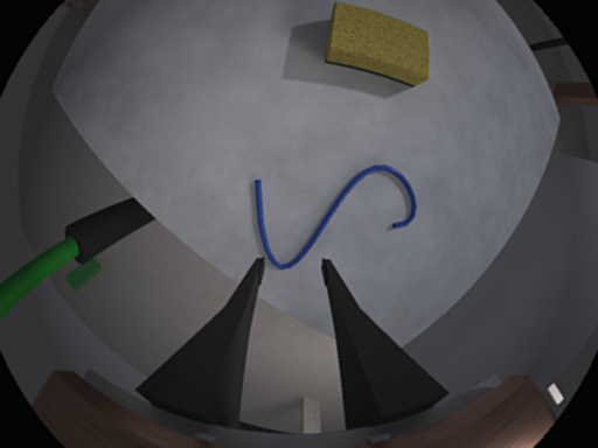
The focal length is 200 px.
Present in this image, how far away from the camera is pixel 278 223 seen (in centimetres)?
22.1

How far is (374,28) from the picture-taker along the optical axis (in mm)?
116

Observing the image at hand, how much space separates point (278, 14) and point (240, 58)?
74mm

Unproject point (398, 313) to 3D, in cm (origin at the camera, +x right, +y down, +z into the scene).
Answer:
(15.7, 14.0, 26.9)

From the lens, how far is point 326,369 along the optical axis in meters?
1.632

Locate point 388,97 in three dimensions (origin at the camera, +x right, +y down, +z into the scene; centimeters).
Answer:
(9.6, -13.5, 17.1)

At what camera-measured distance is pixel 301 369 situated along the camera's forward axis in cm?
163.0

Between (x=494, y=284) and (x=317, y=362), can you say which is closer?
(x=494, y=284)

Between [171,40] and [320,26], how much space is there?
18.6 cm

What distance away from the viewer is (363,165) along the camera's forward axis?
0.649 ft

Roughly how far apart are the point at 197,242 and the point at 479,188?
1.273 ft

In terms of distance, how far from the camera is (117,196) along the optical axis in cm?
106.3

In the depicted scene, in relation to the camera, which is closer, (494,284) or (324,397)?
(494,284)

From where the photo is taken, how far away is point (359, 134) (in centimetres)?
18.7

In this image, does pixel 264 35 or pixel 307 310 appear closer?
pixel 264 35

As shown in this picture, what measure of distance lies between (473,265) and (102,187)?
80.58 inches

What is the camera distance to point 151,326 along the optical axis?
1.521m
